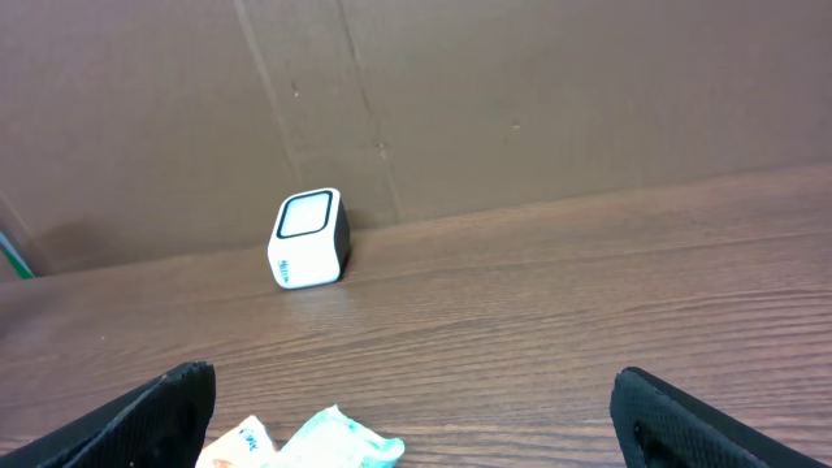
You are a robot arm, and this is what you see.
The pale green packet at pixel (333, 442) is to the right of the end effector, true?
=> No.
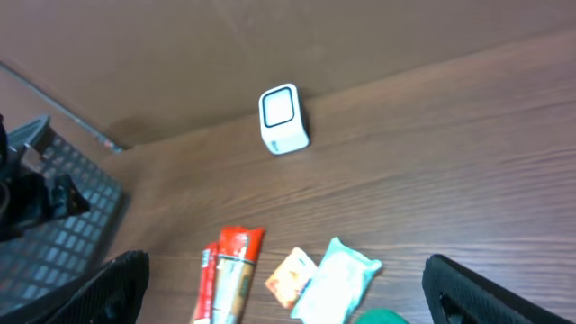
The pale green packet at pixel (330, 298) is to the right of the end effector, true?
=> Yes.
